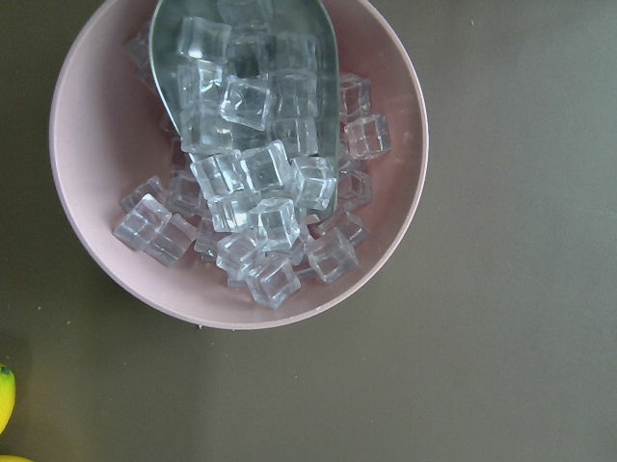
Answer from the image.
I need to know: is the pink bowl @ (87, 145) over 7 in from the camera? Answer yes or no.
yes

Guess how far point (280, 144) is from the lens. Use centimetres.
24.0 cm.

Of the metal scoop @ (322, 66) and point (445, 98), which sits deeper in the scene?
Point (445, 98) sits farther back.

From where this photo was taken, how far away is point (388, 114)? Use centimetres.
Its depth is about 27.5 cm.

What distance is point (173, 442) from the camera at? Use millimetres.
It's about 352 mm away.

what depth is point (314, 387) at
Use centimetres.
Estimated at 35.3 cm.

